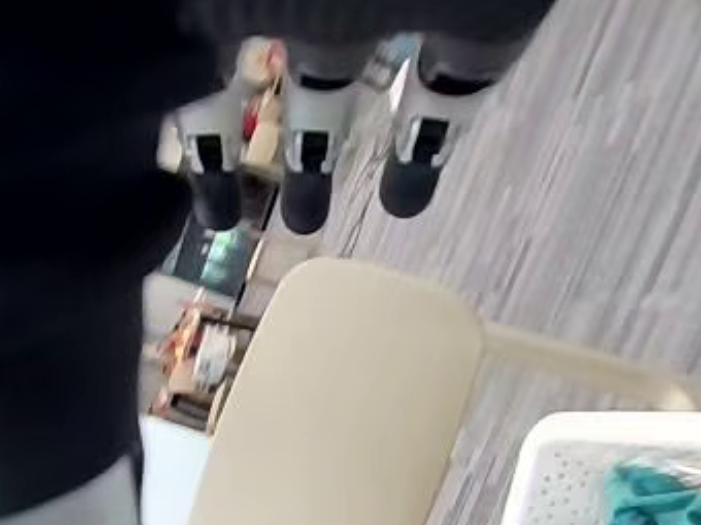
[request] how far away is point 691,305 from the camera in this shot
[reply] Depth: 1.095 meters.
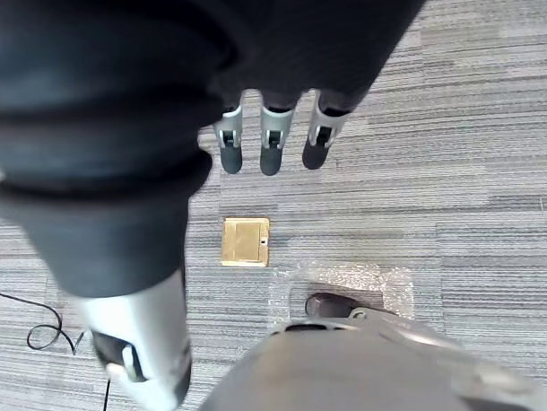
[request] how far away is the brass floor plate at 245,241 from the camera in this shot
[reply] Depth: 0.618 meters.
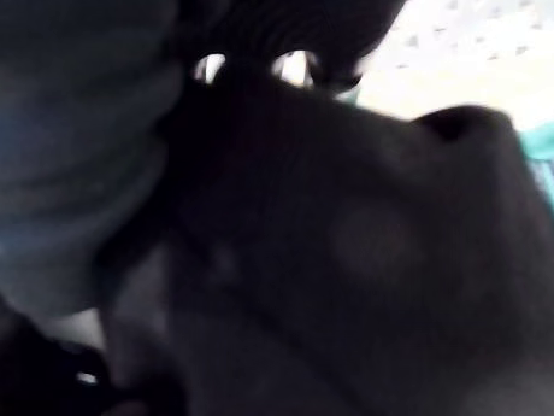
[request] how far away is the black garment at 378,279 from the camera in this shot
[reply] Depth: 0.066 meters.
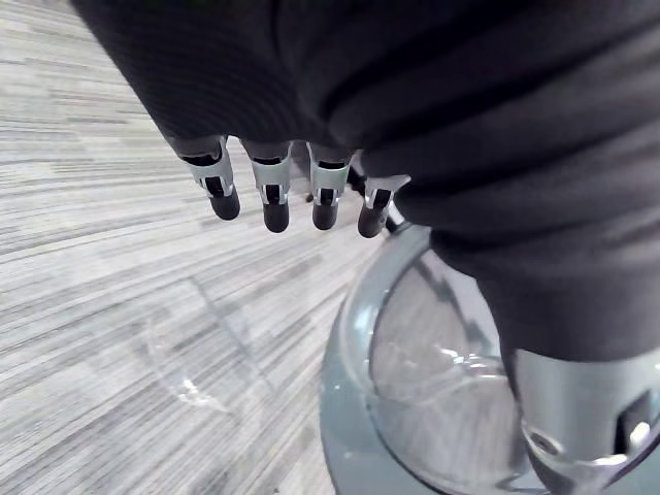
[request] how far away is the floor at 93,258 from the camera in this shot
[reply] Depth: 0.492 meters.
